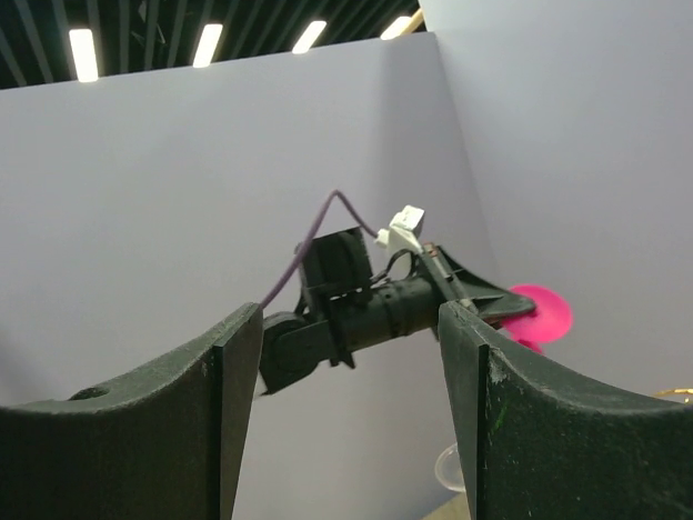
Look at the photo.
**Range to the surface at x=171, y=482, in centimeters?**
Depth: 7.6 cm.

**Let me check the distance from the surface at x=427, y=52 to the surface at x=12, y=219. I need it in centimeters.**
Around 81.1 cm, point to point.

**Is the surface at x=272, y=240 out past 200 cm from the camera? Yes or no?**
No.

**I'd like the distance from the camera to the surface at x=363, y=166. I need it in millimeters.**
About 855 mm from the camera.

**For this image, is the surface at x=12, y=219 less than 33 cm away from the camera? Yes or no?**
No.

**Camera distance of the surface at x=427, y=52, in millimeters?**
Its depth is about 916 mm.

